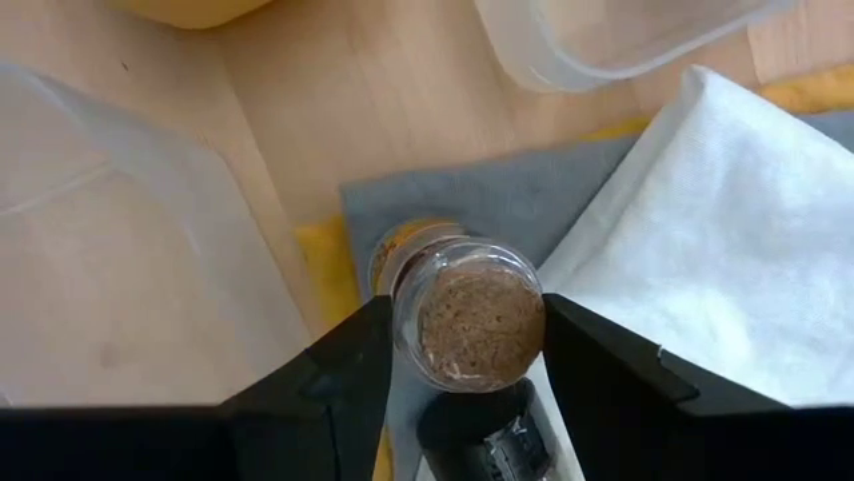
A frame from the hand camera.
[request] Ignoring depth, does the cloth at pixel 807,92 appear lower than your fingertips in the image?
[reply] no
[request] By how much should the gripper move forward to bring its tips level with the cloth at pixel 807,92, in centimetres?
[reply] 8.2 cm
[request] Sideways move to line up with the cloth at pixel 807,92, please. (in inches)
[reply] 5.5 in to the right
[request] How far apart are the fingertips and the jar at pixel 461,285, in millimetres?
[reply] 12 mm
